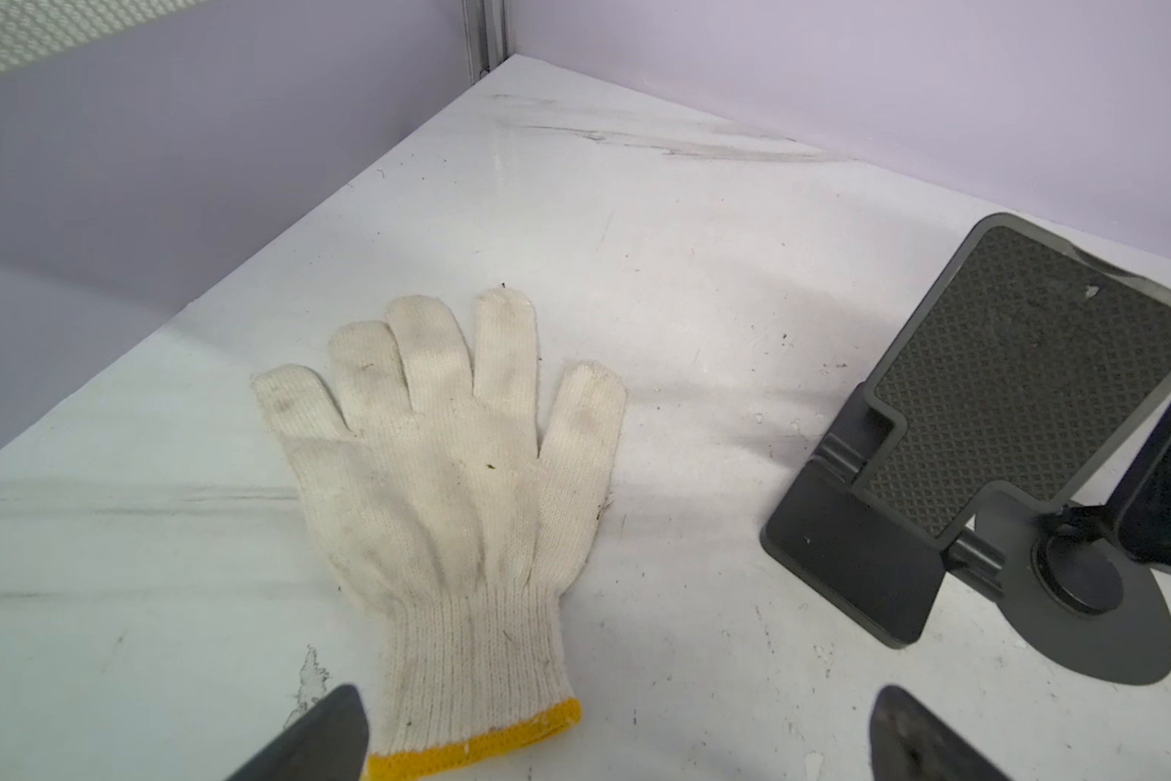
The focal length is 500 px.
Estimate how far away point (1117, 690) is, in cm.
20.0
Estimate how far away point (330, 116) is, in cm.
35.9
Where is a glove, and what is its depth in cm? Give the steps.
Location: (446, 484)
Edges: (328, 561), (611, 482)
Size in pixels = sqrt((611 - 328)**2 + (561 - 482)**2) = 294 px
True size ~ 11.3 cm
Depth = focal length * true size / size in pixels = 500 * 11.3 / 294 = 19.2 cm
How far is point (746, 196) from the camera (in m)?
0.365
